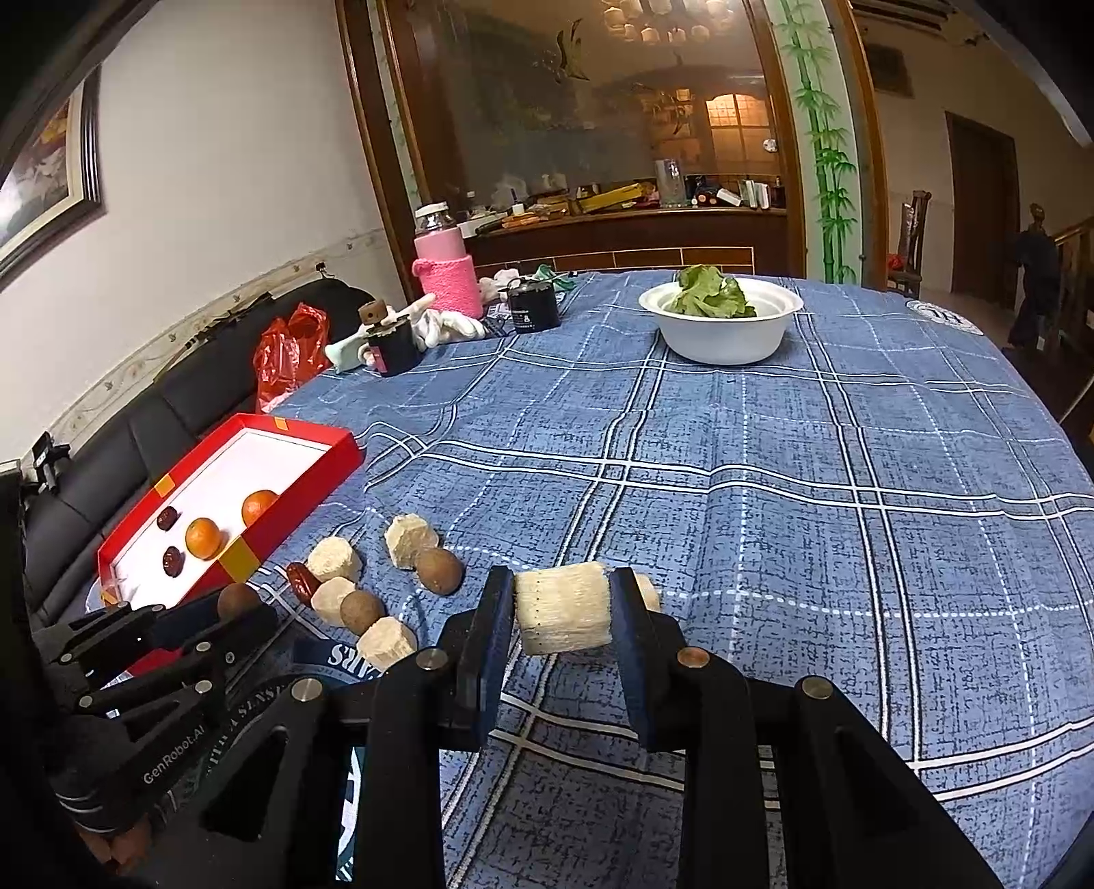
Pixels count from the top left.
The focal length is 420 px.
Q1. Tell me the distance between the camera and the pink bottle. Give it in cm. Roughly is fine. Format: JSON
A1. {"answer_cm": 51}

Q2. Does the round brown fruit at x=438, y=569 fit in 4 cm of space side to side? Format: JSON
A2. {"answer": true}

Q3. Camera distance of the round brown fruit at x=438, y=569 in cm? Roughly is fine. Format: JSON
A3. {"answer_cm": 19}

